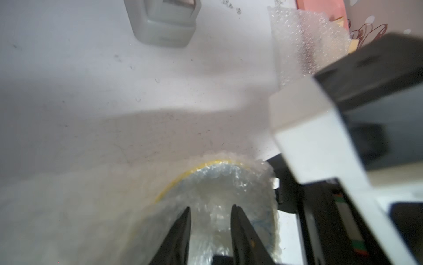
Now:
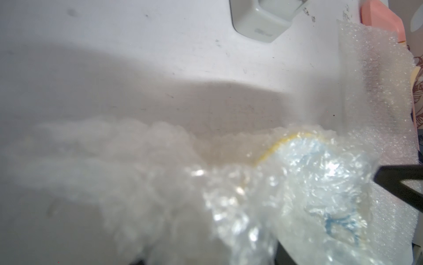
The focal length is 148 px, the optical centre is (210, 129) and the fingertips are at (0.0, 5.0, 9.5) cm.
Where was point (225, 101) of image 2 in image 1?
[136, 116]
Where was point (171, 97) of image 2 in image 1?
[65, 126]
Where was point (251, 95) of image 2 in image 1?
[168, 104]
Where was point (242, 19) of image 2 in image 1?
[139, 30]
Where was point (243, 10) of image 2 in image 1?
[138, 22]
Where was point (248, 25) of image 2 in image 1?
[148, 35]
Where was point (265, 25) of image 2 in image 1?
[166, 33]
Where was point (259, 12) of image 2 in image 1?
[151, 23]
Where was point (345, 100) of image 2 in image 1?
[281, 85]
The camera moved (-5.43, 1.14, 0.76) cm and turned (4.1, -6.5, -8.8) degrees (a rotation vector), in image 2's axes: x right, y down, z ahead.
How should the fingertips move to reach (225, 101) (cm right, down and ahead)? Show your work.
In image 1: (136, 116)
Lens distortion: small
With the camera's turn undone = (136, 116) rotated by (-4.1, 6.5, 8.8) degrees = (158, 118)
Parallax in x = 158 - 225 = -67 px
Pixels from centre = 158 - 210 = -52 px
Depth = (focal length · move right - pixels from centre · move ahead) / parallax = (148 · (-5.43) - (-52) · 0.76) / (-67) = (-803.64 - (-39.52)) / (-67) = -764.12 / (-67) = 11.4 cm
Right of the camera ≈ 1.2 cm
Down from the camera ≈ -2.0 cm
Offset = (right, down, depth) - fingertips = (1.2, -2.0, 11.4) - (0.0, 5.0, 9.5) = (1.2, -7.0, 1.9) cm
Between the fingers? no
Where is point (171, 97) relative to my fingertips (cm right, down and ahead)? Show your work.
In image 1: (65, 126)
Lens distortion: small
With the camera's turn undone = (65, 126) rotated by (-4.1, 6.5, 8.8) degrees = (96, 118)
Parallax in x = 96 - 171 = -75 px
Pixels from centre = 96 - 210 = -114 px
Depth = (focal length · move right - pixels from centre · move ahead) / parallax = (148 · (-5.43) - (-114) · 0.76) / (-75) = (-803.64 - (-86.64)) / (-75) = -717 / (-75) = 9.6 cm
Right of the camera ≈ -2.5 cm
Down from the camera ≈ -1.9 cm
Offset = (right, down, depth) - fingertips = (-2.5, -1.9, 9.6) - (0.0, 5.0, 9.5) = (-2.5, -6.9, 0.1) cm
Between the fingers? no
